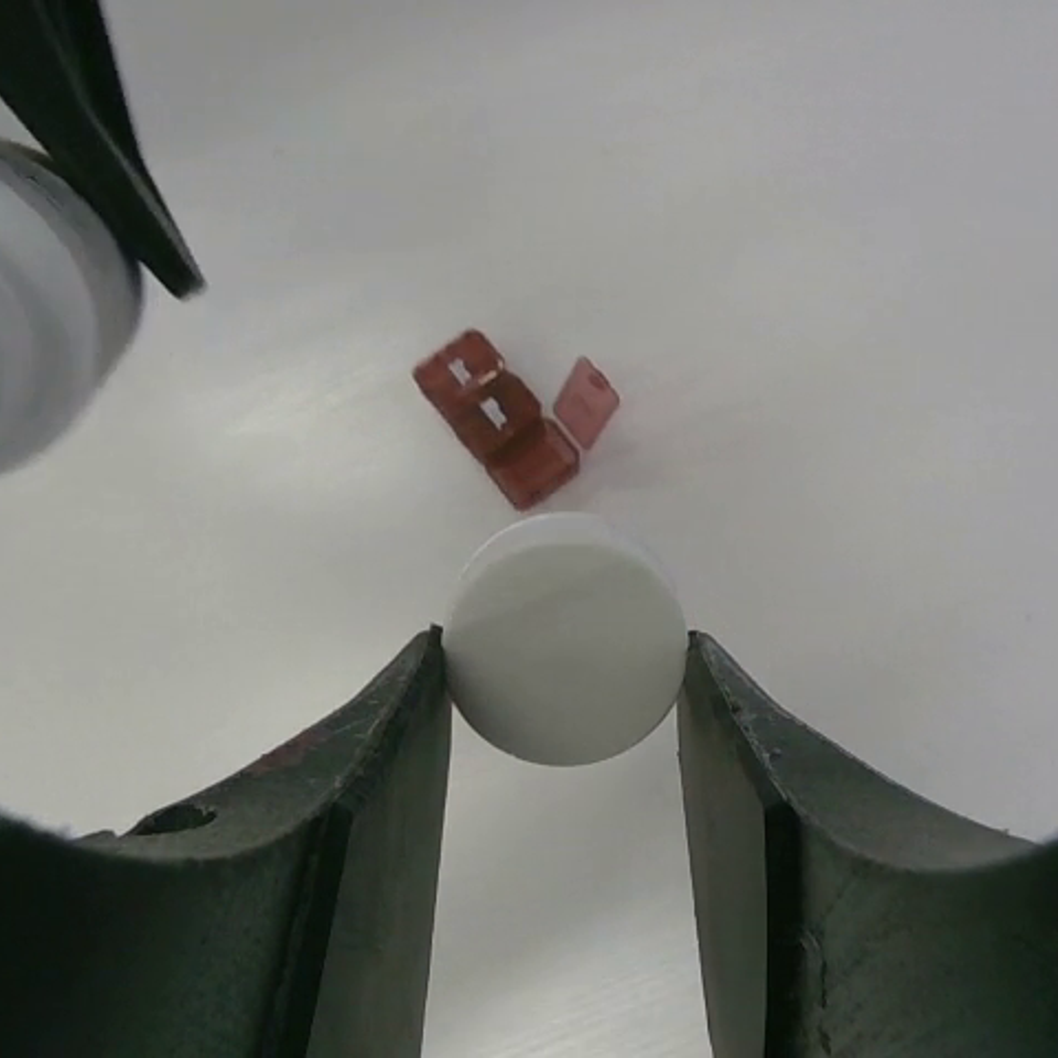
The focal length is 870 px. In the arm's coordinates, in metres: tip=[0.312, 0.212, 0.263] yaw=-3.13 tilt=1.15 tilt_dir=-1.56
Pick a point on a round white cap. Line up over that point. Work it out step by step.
Round white cap: pixel (563, 640)
Spot straight below the gripper: (571, 653)
Error right in the picture ≈ -0.001 m
Error up in the picture ≈ -0.001 m
Picture right, in the arm's axes = (cos(yaw), sin(yaw)) = (cos(-3.13), sin(-3.13)) = (-1.000, -0.012)
Picture up, in the arm's axes = (-sin(yaw), cos(yaw)) = (0.012, -1.000)
Move = error right × picture right + error up × picture up = -0.001 × (-1.000, -0.012) + (-0.001) × (0.012, -1.000) = (0.001, 0.001) m
Goal = tip + move = (0.312, 0.212) + (0.001, 0.001) = (0.313, 0.213) m
Distance to move = √(0.001² + 0.001²) = 0.001 m
Lined up to begin with (within 0.02 m)? 0.001 < 0.02, so yes
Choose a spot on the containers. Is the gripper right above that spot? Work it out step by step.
Containers: pixel (512, 419)
Spot straight below the gripper: (571, 653)
Error right in the picture ≈ -0.031 m
Error up in the picture ≈ 0.139 m
Picture right, in the arm's axes = (cos(yaw), sin(yaw)) = (cos(-3.13), sin(-3.13)) = (-1.000, -0.012)
Picture up, in the arm's axes = (-sin(yaw), cos(yaw)) = (0.012, -1.000)
Move = error right × picture right + error up × picture up = -0.031 × (-1.000, -0.012) + 0.139 × (0.012, -1.000) = (0.033, -0.139) m
Goal = tip + move = (0.312, 0.212) + (0.033, -0.139) = (0.345, 0.073) m
Distance to move = √(0.033² + (-0.139)²) = 0.143 m
Lined up (within 0.02 m)? 0.143 ≥ 0.02, so no
